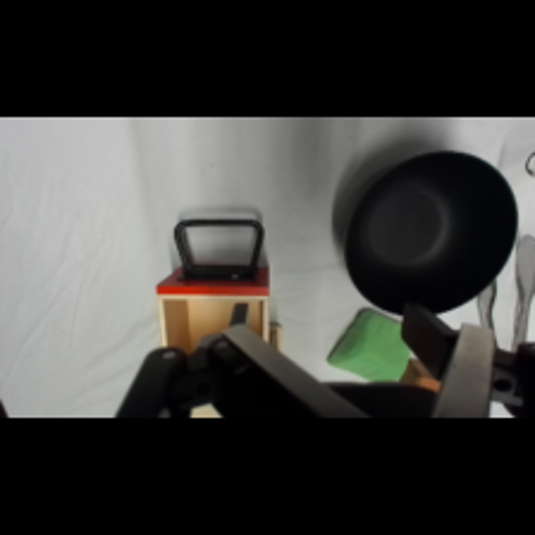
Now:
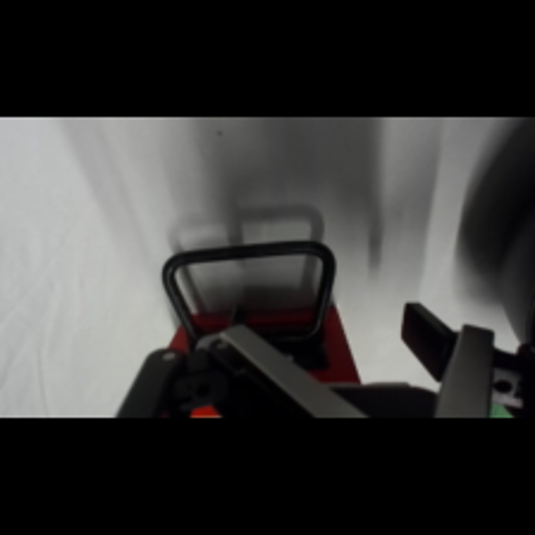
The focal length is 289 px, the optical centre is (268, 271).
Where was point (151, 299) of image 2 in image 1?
[161, 251]
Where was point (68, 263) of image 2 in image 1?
[116, 225]
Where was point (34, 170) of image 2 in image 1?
[112, 172]
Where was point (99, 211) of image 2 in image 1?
[141, 196]
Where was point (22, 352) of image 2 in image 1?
[70, 285]
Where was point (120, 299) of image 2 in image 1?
[142, 250]
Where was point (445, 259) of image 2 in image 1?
[326, 236]
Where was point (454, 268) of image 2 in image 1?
[332, 242]
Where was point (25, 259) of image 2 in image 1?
[91, 221]
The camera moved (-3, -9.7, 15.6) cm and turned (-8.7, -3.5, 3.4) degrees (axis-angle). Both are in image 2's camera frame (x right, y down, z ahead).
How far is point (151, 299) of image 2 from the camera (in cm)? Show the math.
In image 1: (161, 251)
Lens distortion: small
With the camera's turn undone = (161, 251) rotated by (8.7, 3.5, -3.4) degrees = (176, 213)
Parallax in y = 213 − 299 = -86 px
Pixels from centre = 213 − 271 = -58 px
Depth = (focal length × move down − pixels from centre × move ahead) / parallax = (289 × (-9.7) − (-58) × 15.6) / (-86) = (-2803.3 − (-904.8)) / (-86) = -1898.5 / (-86) = 22.1 cm
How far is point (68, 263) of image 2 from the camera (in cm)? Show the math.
In image 1: (116, 225)
Lens distortion: small
With the camera's turn undone = (116, 225) rotated by (8.7, 3.5, -3.4) degrees = (130, 189)
Parallax in y = 189 − 263 = -74 px
Pixels from centre = 189 − 271 = -82 px
Depth = (focal length × move down − pixels from centre × move ahead) / parallax = (289 × (-9.7) − (-82) × 15.6) / (-74) = (-2803.3 − (-1279.2)) / (-74) = -1524.1 / (-74) = 20.6 cm
